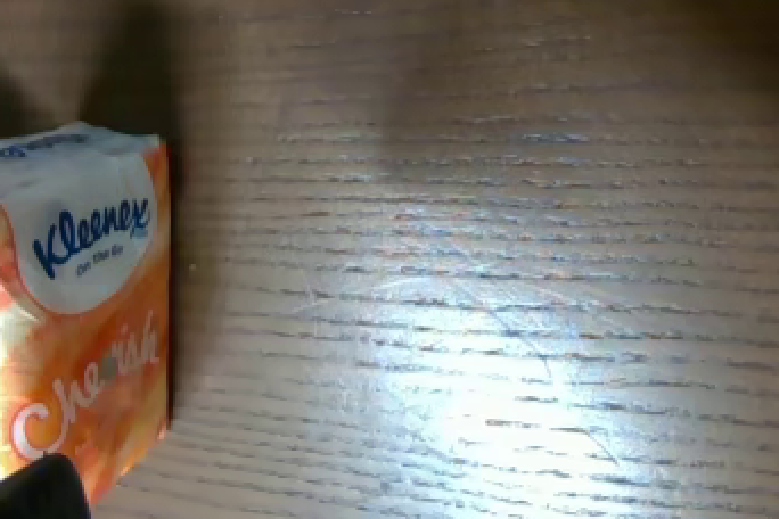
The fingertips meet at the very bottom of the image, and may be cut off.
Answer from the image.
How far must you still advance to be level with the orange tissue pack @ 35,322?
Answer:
The orange tissue pack @ 35,322: 3.3cm.
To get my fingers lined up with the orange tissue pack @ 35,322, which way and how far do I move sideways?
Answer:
6.7cm left or so.
